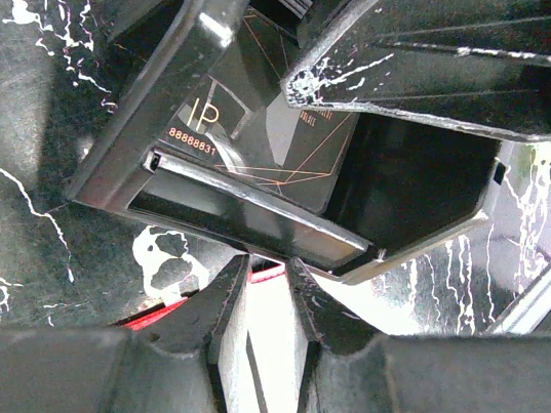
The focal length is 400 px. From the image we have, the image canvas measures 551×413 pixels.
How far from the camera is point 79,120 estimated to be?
0.131 meters

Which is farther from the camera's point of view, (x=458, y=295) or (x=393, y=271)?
(x=458, y=295)

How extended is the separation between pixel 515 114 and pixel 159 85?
0.305ft

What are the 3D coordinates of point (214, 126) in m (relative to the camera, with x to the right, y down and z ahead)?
(-0.021, -0.027, 0.137)

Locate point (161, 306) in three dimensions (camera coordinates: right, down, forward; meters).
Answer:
(-0.045, 0.040, 0.157)

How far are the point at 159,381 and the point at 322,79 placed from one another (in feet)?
0.327

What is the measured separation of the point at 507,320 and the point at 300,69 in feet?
1.079

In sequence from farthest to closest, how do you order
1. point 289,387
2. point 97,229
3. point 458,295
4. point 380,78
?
point 458,295 → point 289,387 → point 97,229 → point 380,78

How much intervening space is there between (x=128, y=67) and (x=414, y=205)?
11.4 centimetres

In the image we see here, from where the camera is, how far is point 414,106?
0.394 feet

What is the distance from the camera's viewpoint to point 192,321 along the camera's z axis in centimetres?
8.3

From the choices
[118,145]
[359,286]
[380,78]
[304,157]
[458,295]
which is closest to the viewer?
[118,145]

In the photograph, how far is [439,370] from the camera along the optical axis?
0.105 feet

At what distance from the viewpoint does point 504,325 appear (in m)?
0.343

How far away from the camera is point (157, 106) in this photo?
83 millimetres

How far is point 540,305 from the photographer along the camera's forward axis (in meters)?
0.380

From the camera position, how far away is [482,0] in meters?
0.094

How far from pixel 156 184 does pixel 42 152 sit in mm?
47

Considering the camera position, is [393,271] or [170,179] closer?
[170,179]

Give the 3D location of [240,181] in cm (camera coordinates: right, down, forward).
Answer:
(-1.0, -0.7, 12.0)

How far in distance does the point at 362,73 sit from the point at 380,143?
0.058 meters

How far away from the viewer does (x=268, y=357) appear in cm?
17.8

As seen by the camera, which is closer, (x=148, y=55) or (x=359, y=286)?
(x=148, y=55)
